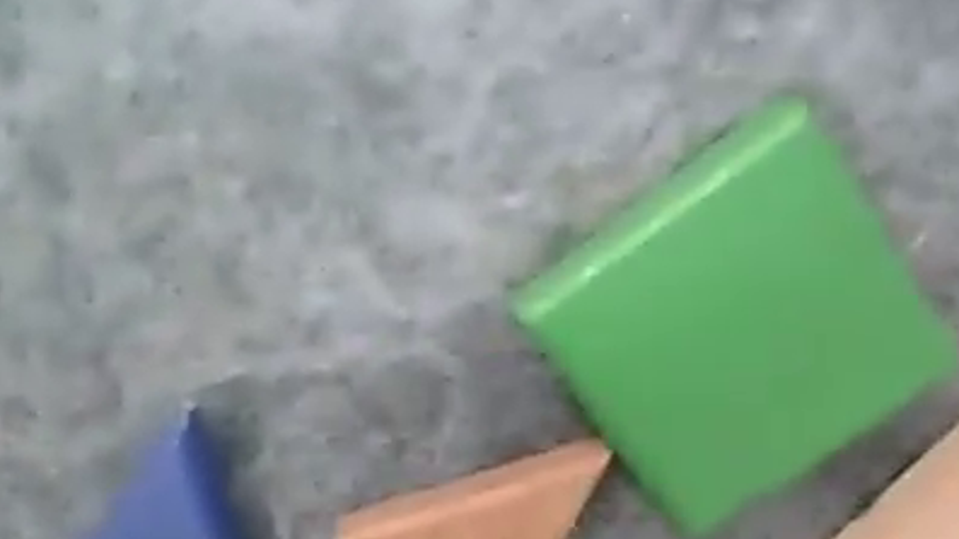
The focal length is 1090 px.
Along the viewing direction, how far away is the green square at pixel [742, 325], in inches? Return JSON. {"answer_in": 4.6}
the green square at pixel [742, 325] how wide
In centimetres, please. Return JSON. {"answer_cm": 3.5}
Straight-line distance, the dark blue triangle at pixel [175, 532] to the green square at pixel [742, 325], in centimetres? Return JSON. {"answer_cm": 6.6}
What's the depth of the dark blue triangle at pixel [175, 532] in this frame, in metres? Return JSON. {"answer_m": 0.124}
